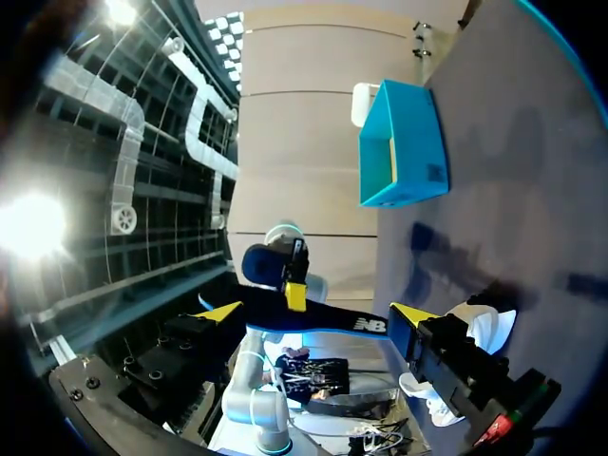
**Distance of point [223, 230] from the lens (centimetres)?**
601.4 centimetres

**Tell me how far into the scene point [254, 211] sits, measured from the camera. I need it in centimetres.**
176.8 centimetres

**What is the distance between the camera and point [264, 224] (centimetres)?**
174.4 centimetres

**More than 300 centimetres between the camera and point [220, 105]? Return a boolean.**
true

